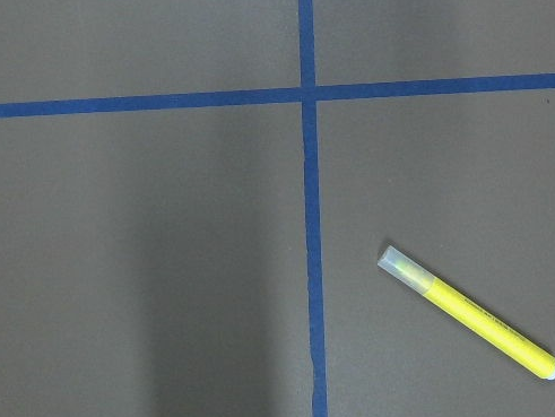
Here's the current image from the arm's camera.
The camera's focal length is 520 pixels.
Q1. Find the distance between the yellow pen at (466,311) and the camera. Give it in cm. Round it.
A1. roughly 34 cm

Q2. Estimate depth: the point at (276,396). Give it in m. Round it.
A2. roughly 0.36 m

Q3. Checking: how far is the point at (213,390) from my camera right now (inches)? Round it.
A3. roughly 15 in

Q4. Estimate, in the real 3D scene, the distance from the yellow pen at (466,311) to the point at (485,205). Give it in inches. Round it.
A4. roughly 3 in

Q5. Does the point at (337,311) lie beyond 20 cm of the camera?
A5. yes

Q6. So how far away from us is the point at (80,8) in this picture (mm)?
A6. roughly 371 mm

